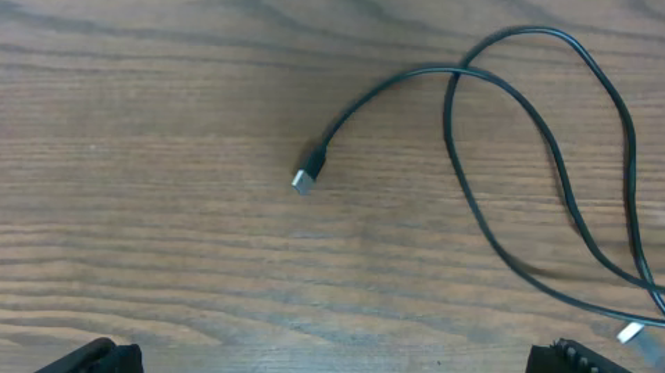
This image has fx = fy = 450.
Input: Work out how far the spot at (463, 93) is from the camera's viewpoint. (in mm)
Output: Somewhere near 325mm.
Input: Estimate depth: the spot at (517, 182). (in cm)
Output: It's roughly 31cm from the lens.
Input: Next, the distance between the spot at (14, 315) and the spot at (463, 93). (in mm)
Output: About 346mm.
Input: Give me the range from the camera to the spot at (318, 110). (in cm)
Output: Roughly 33cm from the viewpoint.
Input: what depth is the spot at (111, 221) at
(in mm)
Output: Looks like 313mm.
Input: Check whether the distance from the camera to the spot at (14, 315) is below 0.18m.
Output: no
